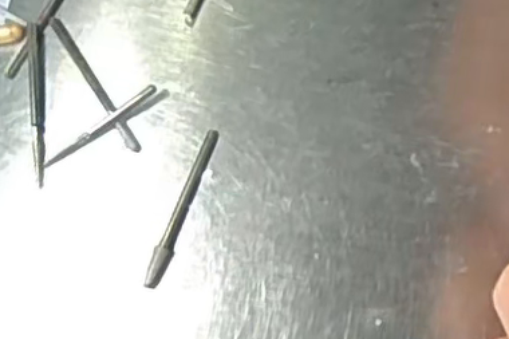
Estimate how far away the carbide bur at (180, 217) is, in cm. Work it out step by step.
Endpoints: (217, 131), (147, 289)
Actual size ≈ 4.3 cm
Size in pixels = sqrt((217 - 147)^2 + (289 - 131)^2) = 173 px
Focal length ≈ 780 px
Distance from the camera = focal length * actual size / size in pixels = 780 * 4.3 / 173 = 19.4 cm
